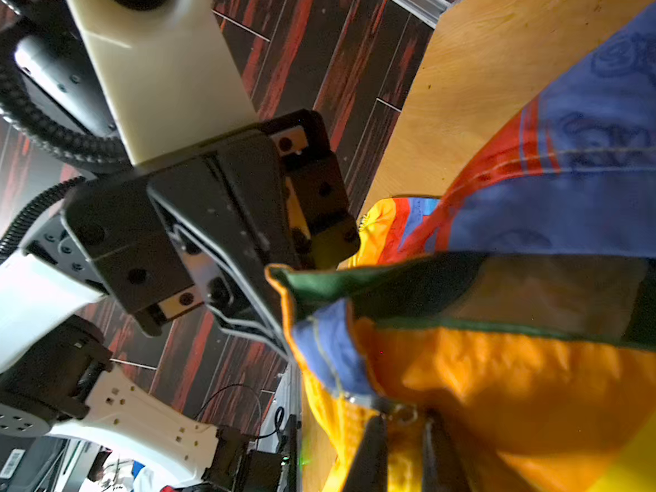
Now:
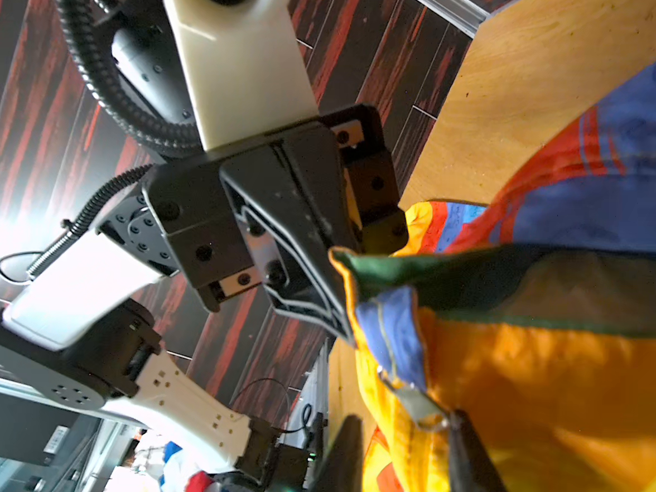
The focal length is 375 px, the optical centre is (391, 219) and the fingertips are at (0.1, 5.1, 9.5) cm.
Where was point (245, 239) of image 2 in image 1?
[181, 257]
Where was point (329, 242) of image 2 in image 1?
[266, 259]
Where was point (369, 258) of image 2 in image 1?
[306, 274]
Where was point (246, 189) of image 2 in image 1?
[176, 206]
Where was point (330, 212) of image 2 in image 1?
[267, 227]
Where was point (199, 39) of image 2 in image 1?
[113, 48]
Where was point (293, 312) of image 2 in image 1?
[238, 330]
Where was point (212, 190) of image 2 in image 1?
[141, 209]
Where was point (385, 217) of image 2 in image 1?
[334, 224]
